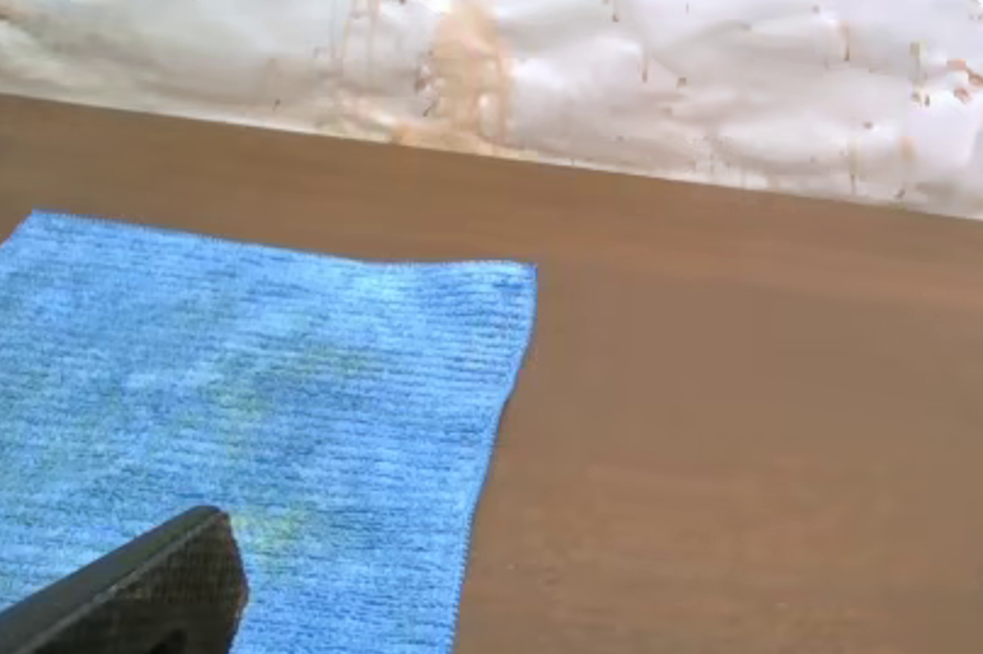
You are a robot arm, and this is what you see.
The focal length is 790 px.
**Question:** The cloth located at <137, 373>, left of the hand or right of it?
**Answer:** left

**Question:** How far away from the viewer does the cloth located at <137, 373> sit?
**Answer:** 36.0 cm

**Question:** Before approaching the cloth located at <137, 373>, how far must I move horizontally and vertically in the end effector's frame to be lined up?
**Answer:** 22.7 cm left, 13.1 cm down

